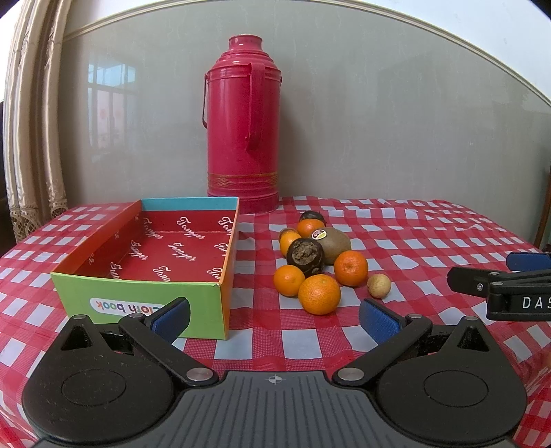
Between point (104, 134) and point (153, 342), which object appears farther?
point (104, 134)

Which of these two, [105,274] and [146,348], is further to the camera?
[105,274]

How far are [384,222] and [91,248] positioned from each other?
48.5 cm

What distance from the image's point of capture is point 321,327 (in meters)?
0.218

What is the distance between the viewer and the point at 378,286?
0.813 feet

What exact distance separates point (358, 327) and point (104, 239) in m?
0.303

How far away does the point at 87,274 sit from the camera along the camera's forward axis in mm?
227

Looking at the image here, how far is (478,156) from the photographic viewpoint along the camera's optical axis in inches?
24.27

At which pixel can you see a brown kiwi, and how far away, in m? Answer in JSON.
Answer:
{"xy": [336, 244], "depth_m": 0.304}

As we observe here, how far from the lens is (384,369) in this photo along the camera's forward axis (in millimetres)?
63

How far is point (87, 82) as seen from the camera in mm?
471

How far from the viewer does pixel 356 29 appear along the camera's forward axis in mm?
474

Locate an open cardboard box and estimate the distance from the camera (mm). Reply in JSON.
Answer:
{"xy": [138, 286], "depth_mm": 170}

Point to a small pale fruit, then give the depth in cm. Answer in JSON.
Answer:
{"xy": [379, 285], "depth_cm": 24.8}

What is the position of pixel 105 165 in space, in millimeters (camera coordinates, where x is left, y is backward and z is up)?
(464, -572, 199)

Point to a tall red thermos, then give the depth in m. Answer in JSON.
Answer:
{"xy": [243, 131], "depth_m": 0.424}

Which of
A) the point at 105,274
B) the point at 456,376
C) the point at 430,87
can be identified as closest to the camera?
the point at 456,376

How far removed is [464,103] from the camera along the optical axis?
0.549 m

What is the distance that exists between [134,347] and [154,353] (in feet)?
0.047

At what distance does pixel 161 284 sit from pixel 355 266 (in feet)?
0.633

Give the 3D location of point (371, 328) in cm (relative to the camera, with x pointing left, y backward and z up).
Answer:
(-5.1, -12.3, -4.7)
